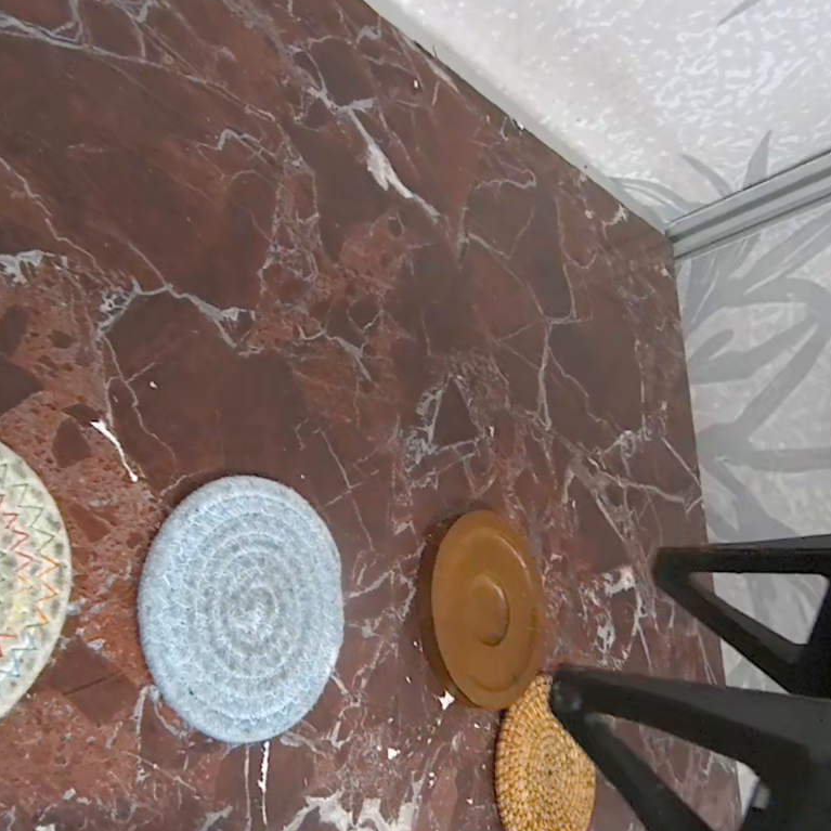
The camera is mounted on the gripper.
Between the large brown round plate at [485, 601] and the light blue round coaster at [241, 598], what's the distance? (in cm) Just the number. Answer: 17.4
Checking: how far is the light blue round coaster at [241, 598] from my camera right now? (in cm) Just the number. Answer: 31.4
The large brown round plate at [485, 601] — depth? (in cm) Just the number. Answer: 43.5
